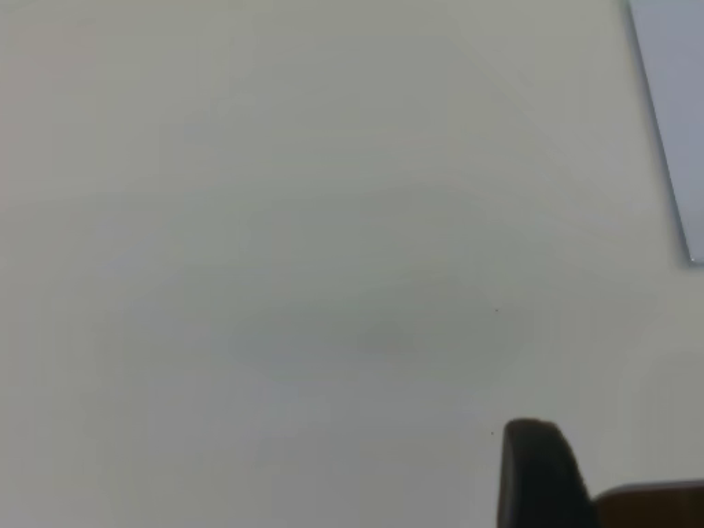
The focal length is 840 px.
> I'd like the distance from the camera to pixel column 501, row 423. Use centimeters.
47 centimeters, roughly.
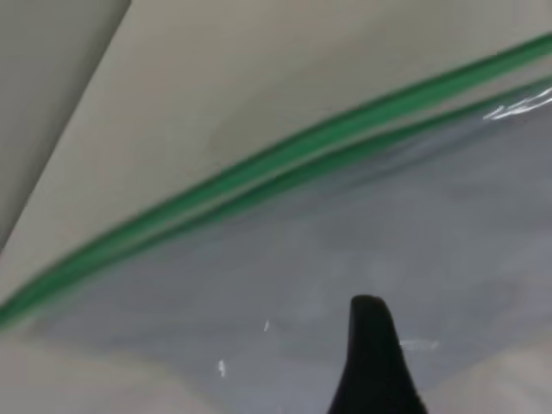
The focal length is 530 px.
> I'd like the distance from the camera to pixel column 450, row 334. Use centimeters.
33 centimeters, roughly.
